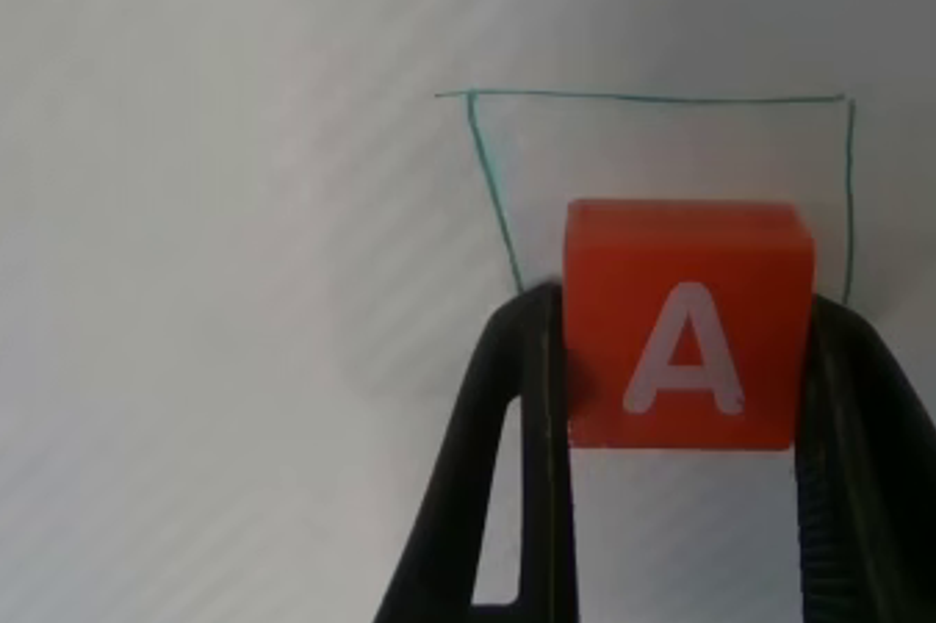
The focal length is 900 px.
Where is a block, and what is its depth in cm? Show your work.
Position in the image: (688, 272)
Edge pixels: (565, 323), (806, 327)
Size in the image = √((806 − 565)² + (327 − 323)²) = 241 px
Real size ≈ 2.9 cm
Distance = focal length × real size ÷ size in the image = 900 × 2.9 ÷ 241 = 10.8 cm
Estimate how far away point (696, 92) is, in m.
0.111
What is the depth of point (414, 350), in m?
0.126
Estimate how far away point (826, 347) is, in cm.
10.4
